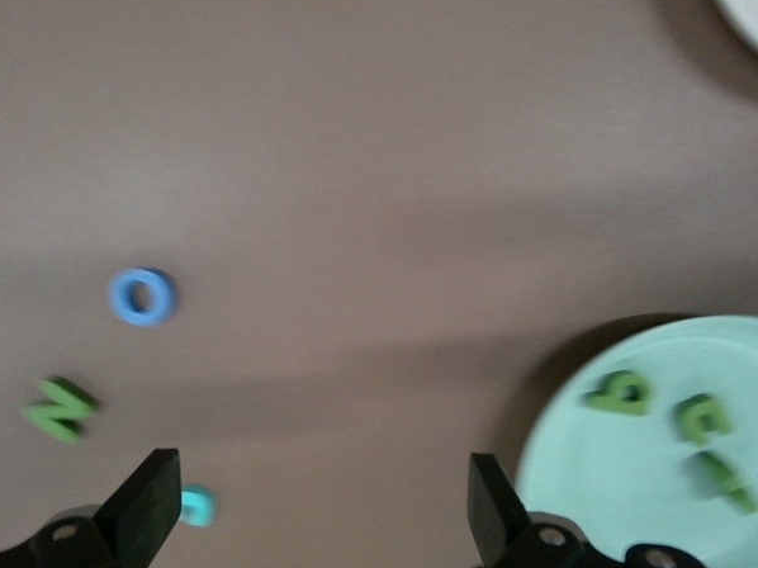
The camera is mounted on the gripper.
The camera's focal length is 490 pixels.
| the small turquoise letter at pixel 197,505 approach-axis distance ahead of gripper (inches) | 4.7 |
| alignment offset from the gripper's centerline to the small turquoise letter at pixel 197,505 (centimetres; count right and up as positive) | (-8.4, -7.6) |
